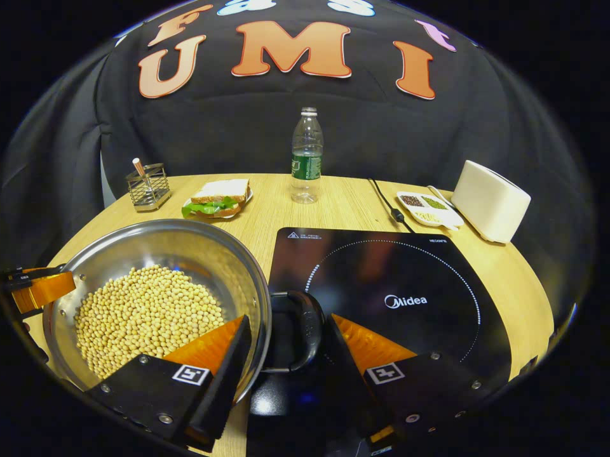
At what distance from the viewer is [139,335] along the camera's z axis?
4.62 inches

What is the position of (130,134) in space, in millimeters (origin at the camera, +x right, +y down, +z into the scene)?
(-606, -396, 436)

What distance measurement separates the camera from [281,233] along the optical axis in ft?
0.828

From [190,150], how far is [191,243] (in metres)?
0.535

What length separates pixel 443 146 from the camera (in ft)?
1.763

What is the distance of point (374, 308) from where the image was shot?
161 millimetres

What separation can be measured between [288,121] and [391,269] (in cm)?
53.3

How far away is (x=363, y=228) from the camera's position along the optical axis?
358 mm

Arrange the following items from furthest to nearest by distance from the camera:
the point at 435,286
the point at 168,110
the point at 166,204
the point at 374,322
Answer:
the point at 168,110 → the point at 166,204 → the point at 435,286 → the point at 374,322

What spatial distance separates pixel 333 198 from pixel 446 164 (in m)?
0.519

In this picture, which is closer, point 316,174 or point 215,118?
point 316,174

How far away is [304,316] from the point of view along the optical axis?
12.6cm

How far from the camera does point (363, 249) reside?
23.2cm

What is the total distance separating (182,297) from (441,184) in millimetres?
847

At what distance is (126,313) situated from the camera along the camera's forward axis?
131 millimetres

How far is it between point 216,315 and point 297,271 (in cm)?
9.4

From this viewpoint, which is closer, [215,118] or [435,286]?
[435,286]

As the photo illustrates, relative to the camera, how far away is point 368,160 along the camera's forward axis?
59.7 centimetres

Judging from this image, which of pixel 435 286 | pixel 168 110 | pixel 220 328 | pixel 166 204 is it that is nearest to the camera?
pixel 220 328

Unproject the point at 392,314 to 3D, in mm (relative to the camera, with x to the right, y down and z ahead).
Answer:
(80, 85, 154)

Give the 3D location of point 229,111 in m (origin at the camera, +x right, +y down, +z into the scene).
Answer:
(-0.215, -0.405, 0.485)

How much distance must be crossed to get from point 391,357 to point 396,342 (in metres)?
0.066

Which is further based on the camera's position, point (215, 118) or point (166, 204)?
point (215, 118)
